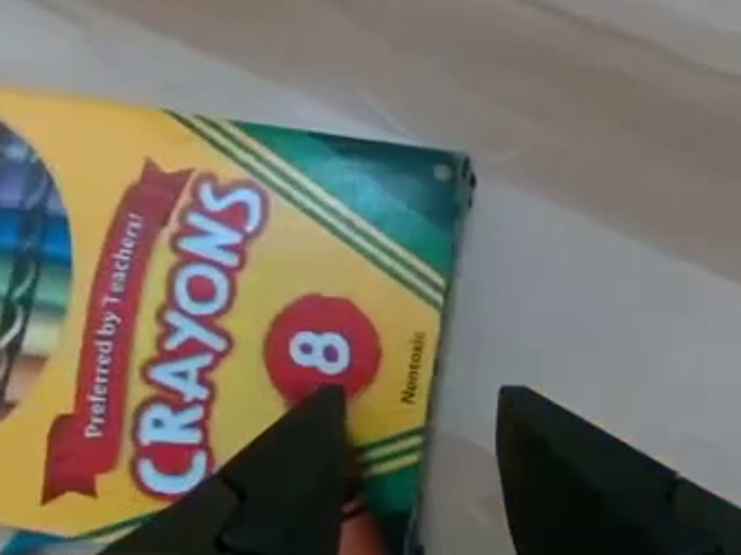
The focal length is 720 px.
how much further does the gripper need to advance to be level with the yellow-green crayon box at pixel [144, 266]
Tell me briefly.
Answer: Around 0.015 meters to go.
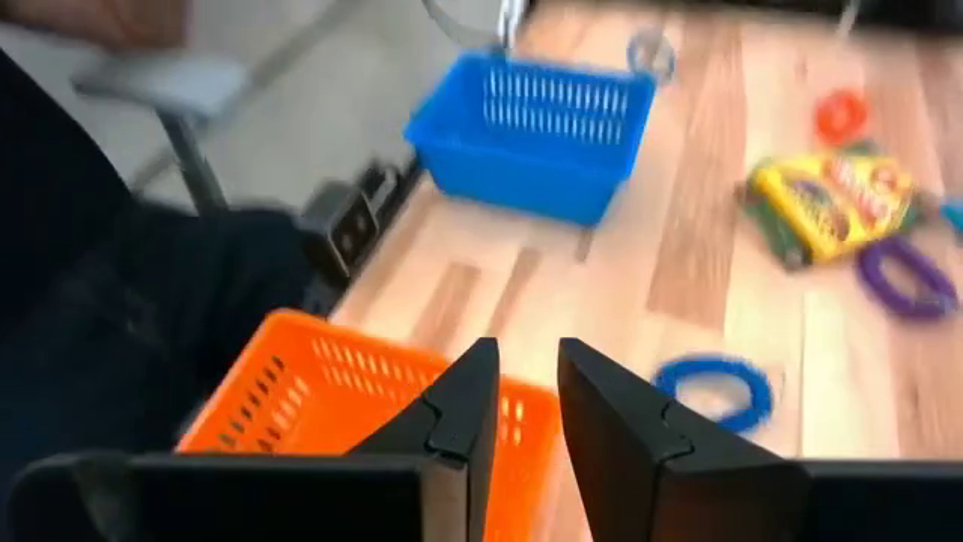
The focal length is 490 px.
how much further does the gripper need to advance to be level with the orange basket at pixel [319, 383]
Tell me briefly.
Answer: Around 0.140 meters to go.
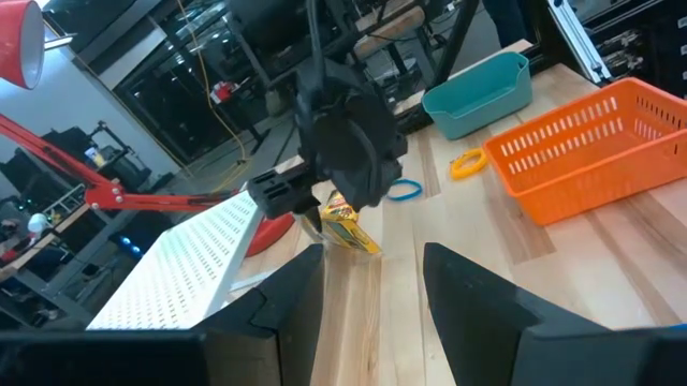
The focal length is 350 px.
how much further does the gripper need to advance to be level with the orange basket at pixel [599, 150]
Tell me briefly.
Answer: Around 0.266 meters to go.
